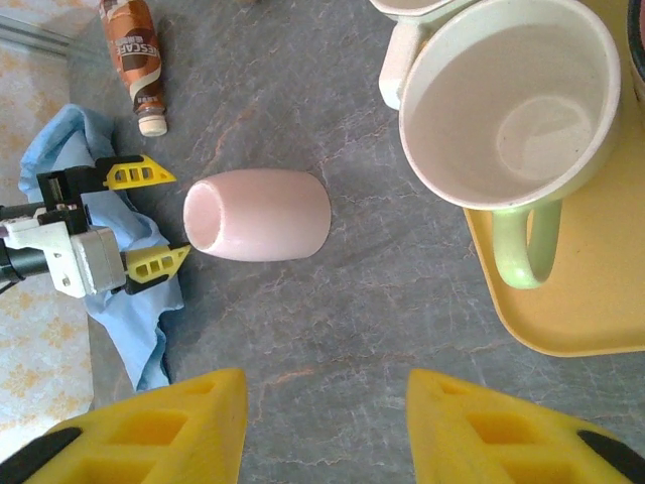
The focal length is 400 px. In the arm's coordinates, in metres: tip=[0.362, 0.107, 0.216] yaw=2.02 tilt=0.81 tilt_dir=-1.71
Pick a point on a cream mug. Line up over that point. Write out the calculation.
Cream mug: pixel (403, 40)
Spot straight below the gripper: (536, 286)
Gap right in the picture ≈ -0.032 m
Gap up in the picture ≈ 0.122 m
Picture right, in the arm's axes = (cos(yaw), sin(yaw)) = (cos(2.02), sin(2.02)) = (-0.434, 0.901)
Picture up, in the arm's axes = (-sin(yaw), cos(yaw)) = (-0.901, -0.434)
Move = gap right × picture right + gap up × picture up = -0.032 × (-0.434, 0.901) + 0.122 × (-0.901, -0.434) = (-0.096, -0.082) m
Goal = tip + move = (0.362, 0.107) + (-0.096, -0.082) = (0.266, 0.025) m
Distance to move = √((-0.096)² + (-0.082)²) = 0.126 m
Lined up to begin with (within 0.02 m)? 0.126 ≥ 0.02, so no
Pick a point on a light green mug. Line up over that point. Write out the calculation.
Light green mug: pixel (515, 110)
Spot straight below the gripper: (536, 286)
Gap right in the picture ≈ -0.010 m
Gap up in the picture ≈ 0.106 m
Picture right, in the arm's axes = (cos(yaw), sin(yaw)) = (cos(2.02), sin(2.02)) = (-0.434, 0.901)
Picture up, in the arm's axes = (-sin(yaw), cos(yaw)) = (-0.901, -0.434)
Move = gap right × picture right + gap up × picture up = -0.010 × (-0.434, 0.901) + 0.106 × (-0.901, -0.434) = (-0.091, -0.055) m
Goal = tip + move = (0.362, 0.107) + (-0.091, -0.055) = (0.271, 0.052) m
Distance to move = √((-0.091)² + (-0.055)²) = 0.106 m
Lined up to begin with (within 0.02 m)? 0.106 ≥ 0.02, so no
